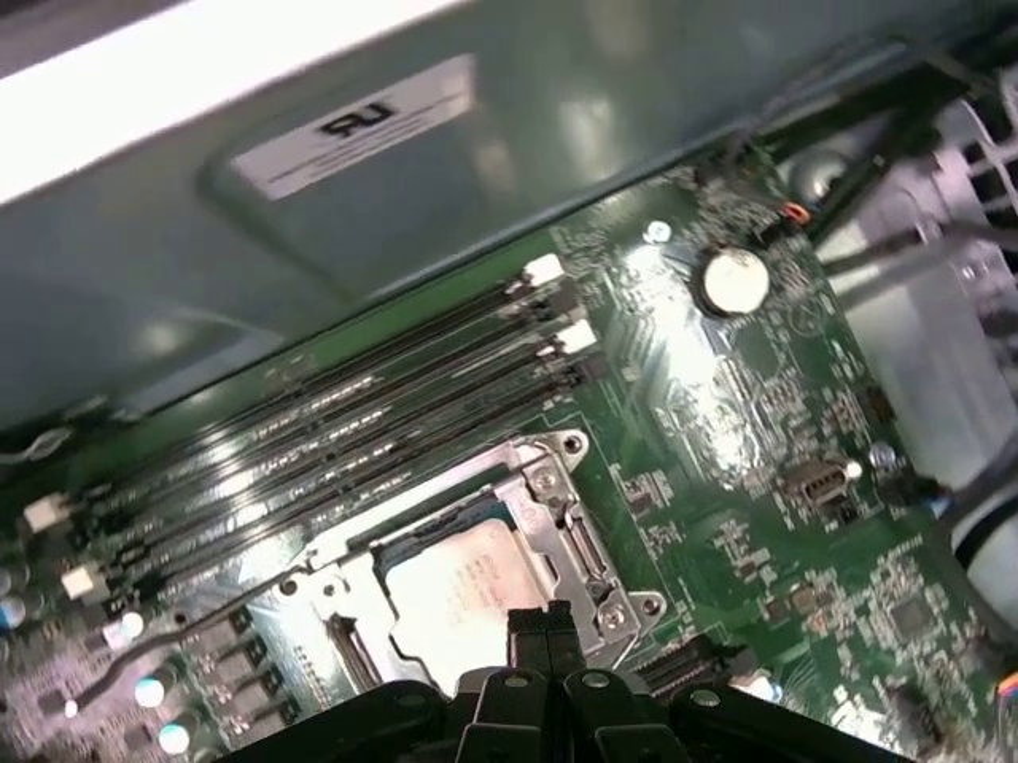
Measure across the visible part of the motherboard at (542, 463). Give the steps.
Actual size: about 26.0 cm
Edge pixels: (52, 464), (908, 463)
Size in the image = sqrt((908 - 52)^2 + (464 - 463)^2) = 856 px
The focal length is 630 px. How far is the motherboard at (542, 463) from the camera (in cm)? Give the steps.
Distance = focal length * actual size / size in the image = 630 * 26.0 / 856 = 19.1 cm
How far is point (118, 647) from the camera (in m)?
0.18
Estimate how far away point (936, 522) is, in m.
0.18
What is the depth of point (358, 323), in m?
0.18
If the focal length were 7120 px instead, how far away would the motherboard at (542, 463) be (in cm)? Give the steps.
Distance = focal length * actual size / size in the image = 7120 * 26.0 / 856 = 216.3 cm
